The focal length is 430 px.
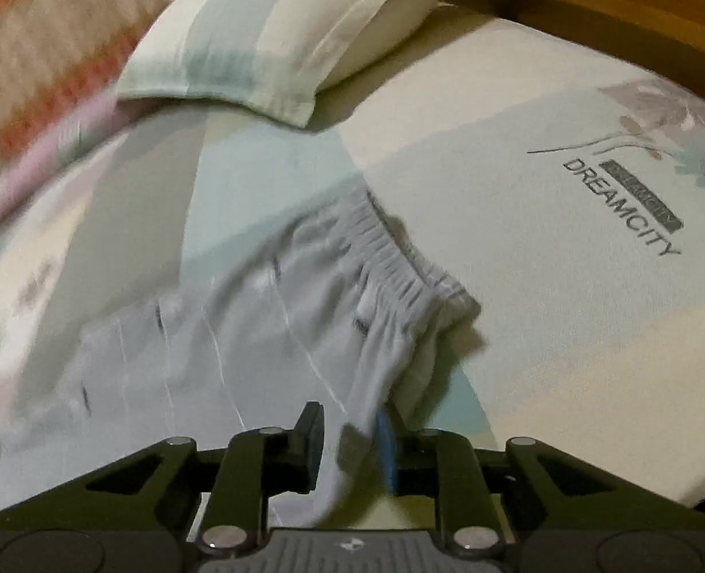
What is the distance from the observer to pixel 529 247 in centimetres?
22.9

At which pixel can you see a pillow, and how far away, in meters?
(298,31), 0.426 meters

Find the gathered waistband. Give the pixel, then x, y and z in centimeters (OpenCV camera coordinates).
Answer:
[395,260], at (2.3, -1.4, 22.3)

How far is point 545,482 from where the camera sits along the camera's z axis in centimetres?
6.8

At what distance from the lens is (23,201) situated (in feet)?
2.90

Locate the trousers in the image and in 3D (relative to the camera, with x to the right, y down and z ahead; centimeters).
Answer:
(253, 323), at (-6.2, 2.3, 26.0)

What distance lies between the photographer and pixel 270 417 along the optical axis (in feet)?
0.71

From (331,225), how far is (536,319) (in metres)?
0.13

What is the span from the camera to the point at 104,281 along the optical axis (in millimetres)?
403

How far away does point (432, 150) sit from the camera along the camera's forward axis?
333 millimetres

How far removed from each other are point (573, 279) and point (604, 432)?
0.277 feet

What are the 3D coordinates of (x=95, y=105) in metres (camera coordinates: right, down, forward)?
(-0.637, -0.463, 0.856)

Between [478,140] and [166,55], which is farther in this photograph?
[166,55]

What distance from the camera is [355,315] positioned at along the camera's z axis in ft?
0.74

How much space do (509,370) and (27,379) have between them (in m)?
0.46

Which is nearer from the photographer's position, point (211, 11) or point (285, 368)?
point (285, 368)

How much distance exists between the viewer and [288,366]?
0.761ft

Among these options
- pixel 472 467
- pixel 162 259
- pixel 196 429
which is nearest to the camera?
pixel 472 467

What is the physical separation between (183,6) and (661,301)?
0.88 m

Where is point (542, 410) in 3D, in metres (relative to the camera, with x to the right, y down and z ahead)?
(0.084, 0.054, 0.169)
